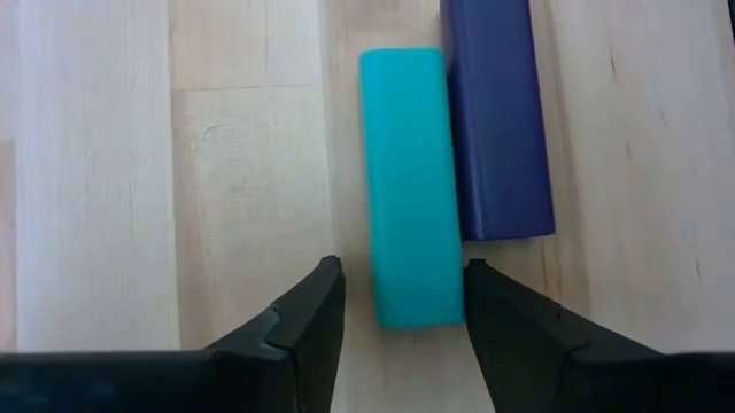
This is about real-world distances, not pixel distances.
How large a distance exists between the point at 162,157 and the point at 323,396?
0.08 m

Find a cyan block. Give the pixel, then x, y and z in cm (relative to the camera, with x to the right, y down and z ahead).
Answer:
(410, 182), at (1.1, -0.7, 9.9)

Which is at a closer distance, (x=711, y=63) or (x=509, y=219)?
(x=509, y=219)

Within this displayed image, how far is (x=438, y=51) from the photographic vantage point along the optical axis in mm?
102

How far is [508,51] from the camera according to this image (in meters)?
0.10

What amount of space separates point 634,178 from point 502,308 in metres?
0.07

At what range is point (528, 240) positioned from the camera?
11.4 centimetres

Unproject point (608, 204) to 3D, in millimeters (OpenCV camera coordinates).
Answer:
(75, -2, 117)

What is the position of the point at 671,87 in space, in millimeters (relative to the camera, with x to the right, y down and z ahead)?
(99, -40, 121)

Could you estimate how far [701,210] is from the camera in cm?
11.9

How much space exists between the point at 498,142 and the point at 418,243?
0.04m

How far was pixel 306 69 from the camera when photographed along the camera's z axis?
113 millimetres

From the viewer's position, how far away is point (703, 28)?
0.405 feet

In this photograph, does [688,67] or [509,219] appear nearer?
[509,219]

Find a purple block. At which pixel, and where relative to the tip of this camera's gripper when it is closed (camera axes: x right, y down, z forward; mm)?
(495, 115), offset (24, -45, -7)

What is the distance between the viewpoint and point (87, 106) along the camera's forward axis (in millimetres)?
107

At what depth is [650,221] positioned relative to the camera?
118 mm

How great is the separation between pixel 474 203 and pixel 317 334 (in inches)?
2.14
